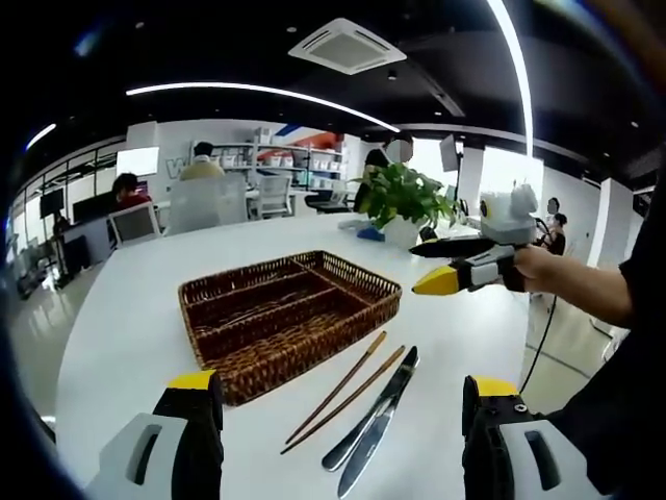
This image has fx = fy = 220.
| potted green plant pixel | (401, 198) |
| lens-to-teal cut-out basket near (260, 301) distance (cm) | no teal cut-out basket visible |
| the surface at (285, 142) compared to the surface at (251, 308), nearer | surface at (251, 308) |
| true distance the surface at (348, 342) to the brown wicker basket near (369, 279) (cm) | 17 |
